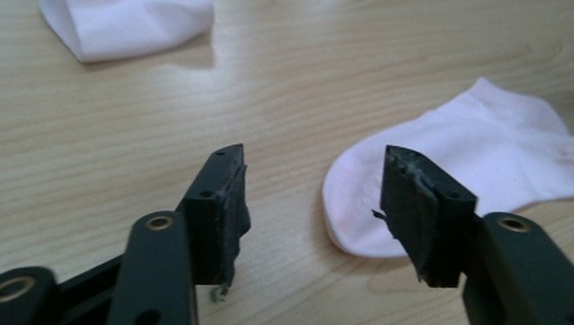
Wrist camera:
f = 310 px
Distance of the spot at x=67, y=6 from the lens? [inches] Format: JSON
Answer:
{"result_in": 6.6}
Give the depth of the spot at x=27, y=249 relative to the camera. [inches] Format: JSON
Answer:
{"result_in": 4.3}
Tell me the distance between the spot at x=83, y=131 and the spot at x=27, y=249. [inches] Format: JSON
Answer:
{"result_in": 2.3}
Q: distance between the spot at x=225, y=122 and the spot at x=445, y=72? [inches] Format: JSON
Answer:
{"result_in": 7.0}
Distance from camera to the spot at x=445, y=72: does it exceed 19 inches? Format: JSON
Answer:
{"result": false}
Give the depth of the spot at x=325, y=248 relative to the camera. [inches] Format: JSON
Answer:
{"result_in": 5.2}
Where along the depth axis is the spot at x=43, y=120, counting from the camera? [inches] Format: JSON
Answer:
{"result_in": 5.7}
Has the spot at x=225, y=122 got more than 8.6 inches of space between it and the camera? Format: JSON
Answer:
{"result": false}
